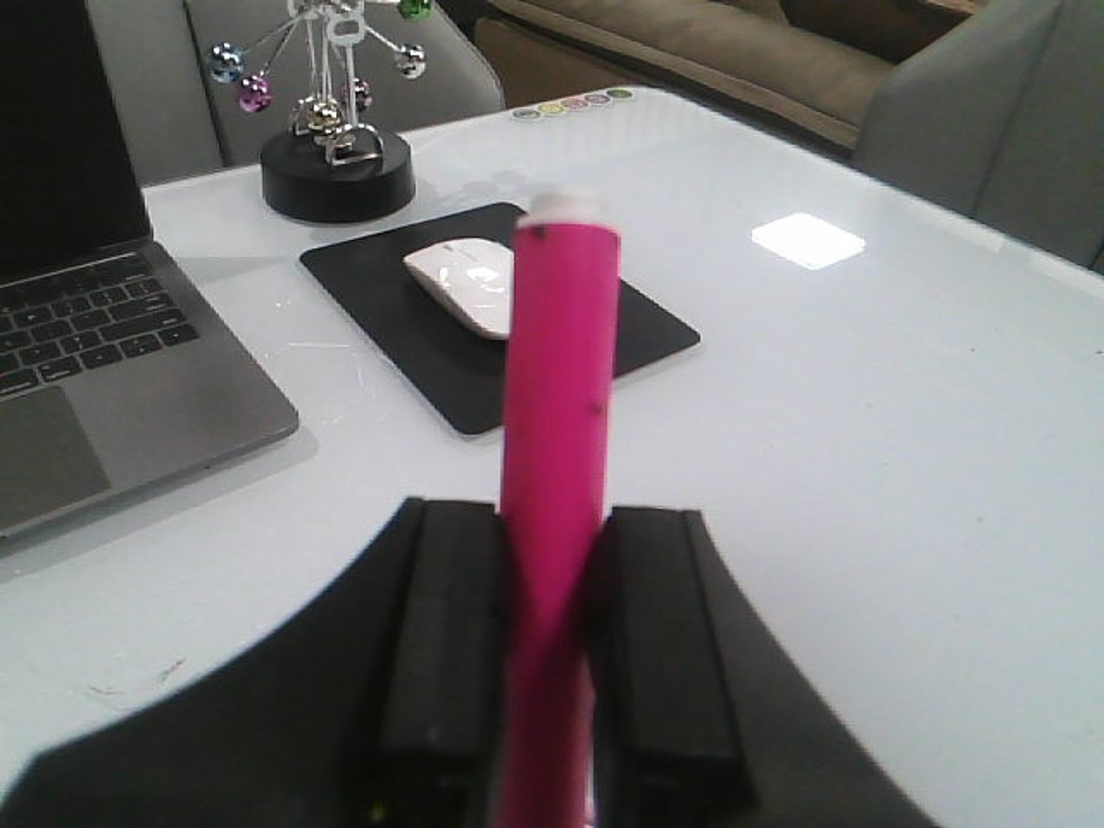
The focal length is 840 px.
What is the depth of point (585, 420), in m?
0.109
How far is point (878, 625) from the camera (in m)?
0.338
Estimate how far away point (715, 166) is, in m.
0.693
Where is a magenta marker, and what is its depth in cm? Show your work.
Location: (564, 242)
Edge pixels: (501, 507), (602, 513)
Apparent span = sqrt((602 - 501)^2 + (513 - 507)^2) = 101 px
Real span ≈ 1.3 cm
Distance = focal length * real span / apparent span = 840 * 1.3 / 101 = 10.8 cm
